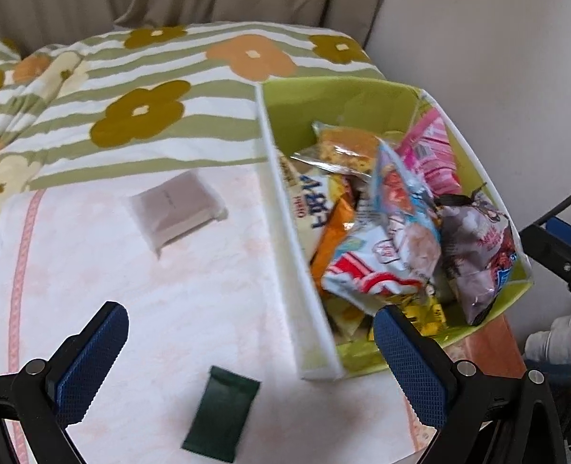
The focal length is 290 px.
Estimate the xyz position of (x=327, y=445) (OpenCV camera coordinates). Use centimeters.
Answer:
(5.1, 22.3, 24.5)

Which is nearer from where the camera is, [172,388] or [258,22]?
[172,388]

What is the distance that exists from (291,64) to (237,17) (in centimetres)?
51.4

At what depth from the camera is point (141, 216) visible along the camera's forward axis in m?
0.303

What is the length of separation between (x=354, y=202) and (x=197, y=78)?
2.126 ft

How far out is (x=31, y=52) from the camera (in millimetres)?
821

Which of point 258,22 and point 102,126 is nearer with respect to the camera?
point 102,126

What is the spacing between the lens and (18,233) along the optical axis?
0.921 ft

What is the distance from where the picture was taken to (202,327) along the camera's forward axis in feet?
0.943

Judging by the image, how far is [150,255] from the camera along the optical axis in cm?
31.3

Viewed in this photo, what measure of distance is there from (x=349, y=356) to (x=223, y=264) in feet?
0.561

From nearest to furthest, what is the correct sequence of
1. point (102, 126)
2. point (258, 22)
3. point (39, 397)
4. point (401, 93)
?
point (39, 397), point (401, 93), point (102, 126), point (258, 22)

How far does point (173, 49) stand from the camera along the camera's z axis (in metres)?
0.820

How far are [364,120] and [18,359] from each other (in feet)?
1.845

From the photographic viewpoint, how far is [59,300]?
0.261 meters

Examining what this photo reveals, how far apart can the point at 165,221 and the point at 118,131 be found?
0.479 m

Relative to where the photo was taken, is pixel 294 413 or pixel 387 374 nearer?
pixel 294 413

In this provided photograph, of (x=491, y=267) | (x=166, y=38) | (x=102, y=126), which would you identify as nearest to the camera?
(x=491, y=267)

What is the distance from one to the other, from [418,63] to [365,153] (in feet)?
3.281

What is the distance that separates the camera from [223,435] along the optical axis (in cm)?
23.2

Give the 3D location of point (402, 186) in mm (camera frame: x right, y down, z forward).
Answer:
(90, -34, 208)

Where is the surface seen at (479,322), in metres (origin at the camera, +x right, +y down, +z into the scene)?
(0.171, 0.078, 0.204)

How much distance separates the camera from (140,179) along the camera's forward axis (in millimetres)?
364
